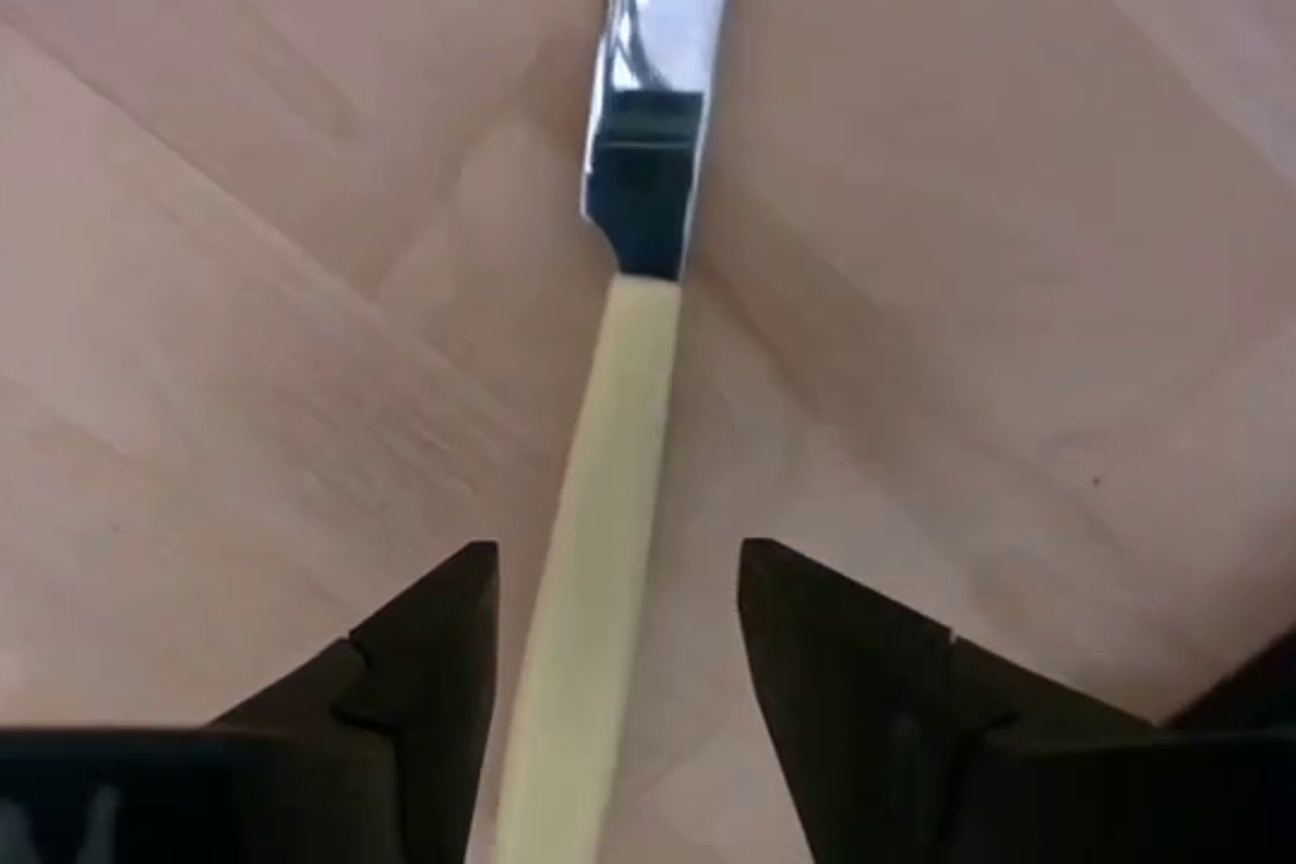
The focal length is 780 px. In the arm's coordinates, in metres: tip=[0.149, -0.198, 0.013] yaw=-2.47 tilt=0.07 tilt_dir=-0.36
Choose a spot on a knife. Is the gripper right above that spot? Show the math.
Knife: at (610, 483)
Where the gripper would land: (610, 527)
Error right in the image ≈ 0.000 m
Error up in the image ≈ 0.006 m
Image right, in the arm's axes = (cos(yaw), sin(yaw)) = (cos(-2.47), sin(-2.47)) = (-0.783, -0.622)
Image up, in the arm's axes = (-sin(yaw), cos(yaw)) = (0.622, -0.783)
Move = error right × image right + error up × image up = 0.000 × (-0.783, -0.622) + 0.006 × (0.622, -0.783) = (0.004, -0.005) m
Goal = tip + move = (0.149, -0.198) + (0.004, -0.005) = (0.153, -0.203) m
Distance to move = √(0.004² + (-0.005)²) = 0.006 m
Lined up (within 0.02 m)? 0.006 < 0.02, so yes
